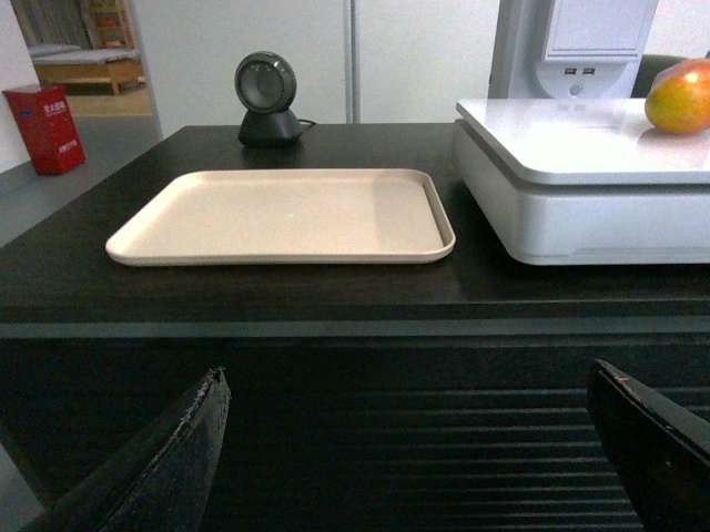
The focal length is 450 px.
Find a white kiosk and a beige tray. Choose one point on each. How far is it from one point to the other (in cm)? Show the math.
White kiosk: at (577, 45), depth ~ 55.2 cm
Beige tray: at (279, 214), depth ~ 47.2 cm
Gap across the image ~ 41.6 cm
Depth gap = 55.2 - 47.2 = 8.0 cm
Straight-line distance = sqrt(gap across the image**2 + depth gap**2) = sqrt(41.6**2 + 8.0**2) = 42.4 cm
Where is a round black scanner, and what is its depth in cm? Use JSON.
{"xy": [267, 99], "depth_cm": 67.9}
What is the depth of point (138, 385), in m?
0.366
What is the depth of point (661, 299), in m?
0.327
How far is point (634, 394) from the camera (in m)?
0.084
